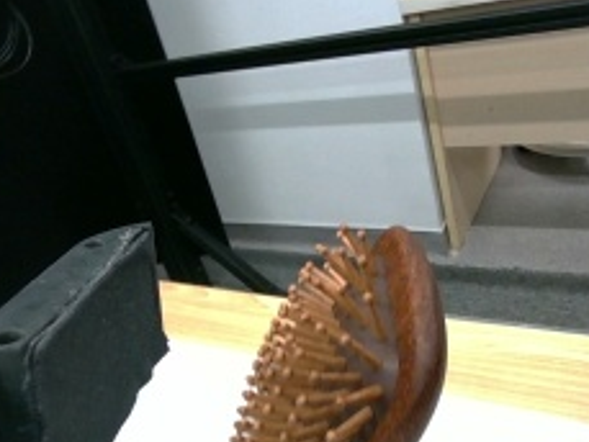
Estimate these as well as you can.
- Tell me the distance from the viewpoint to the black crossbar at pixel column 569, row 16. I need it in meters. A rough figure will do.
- approximately 0.83 m
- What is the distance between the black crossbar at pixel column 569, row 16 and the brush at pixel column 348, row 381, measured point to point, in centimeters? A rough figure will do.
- approximately 89 cm
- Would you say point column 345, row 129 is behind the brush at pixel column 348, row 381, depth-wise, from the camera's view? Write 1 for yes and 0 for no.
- 1
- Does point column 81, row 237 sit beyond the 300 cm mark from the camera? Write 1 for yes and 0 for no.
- 0
